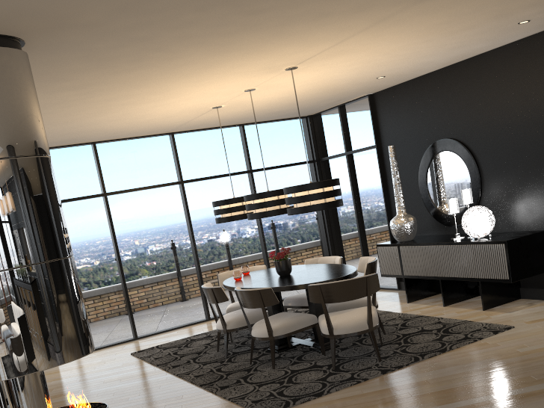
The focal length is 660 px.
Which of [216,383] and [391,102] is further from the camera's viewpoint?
[391,102]

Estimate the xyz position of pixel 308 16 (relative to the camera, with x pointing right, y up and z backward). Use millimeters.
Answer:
(241, 1223, -4539)

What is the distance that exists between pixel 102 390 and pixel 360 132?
5103mm

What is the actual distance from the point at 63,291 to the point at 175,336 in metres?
5.14

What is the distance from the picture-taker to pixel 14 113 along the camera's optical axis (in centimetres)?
376

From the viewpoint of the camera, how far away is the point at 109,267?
29.6ft

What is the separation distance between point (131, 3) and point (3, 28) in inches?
27.6

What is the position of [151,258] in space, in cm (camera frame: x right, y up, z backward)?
(-169, -77, -930)

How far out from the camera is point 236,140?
10005 mm

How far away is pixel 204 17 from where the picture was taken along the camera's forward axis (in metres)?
4.15

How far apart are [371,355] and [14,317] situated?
342 cm

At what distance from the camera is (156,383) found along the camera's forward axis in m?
6.44

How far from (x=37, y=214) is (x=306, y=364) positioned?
3.18m

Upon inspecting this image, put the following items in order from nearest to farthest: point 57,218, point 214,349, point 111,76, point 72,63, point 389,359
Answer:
point 57,218, point 72,63, point 111,76, point 389,359, point 214,349

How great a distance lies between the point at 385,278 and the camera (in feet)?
31.3

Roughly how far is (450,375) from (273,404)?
1415 millimetres

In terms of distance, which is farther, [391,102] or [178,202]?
[178,202]

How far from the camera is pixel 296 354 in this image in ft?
21.4

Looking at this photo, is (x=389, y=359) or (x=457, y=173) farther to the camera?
(x=457, y=173)

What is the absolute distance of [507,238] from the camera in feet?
22.2

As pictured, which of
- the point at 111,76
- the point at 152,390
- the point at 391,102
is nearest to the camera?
the point at 111,76

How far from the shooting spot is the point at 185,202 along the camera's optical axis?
9530 mm

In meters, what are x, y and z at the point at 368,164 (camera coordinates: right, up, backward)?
(1.37, 0.56, -9.49)
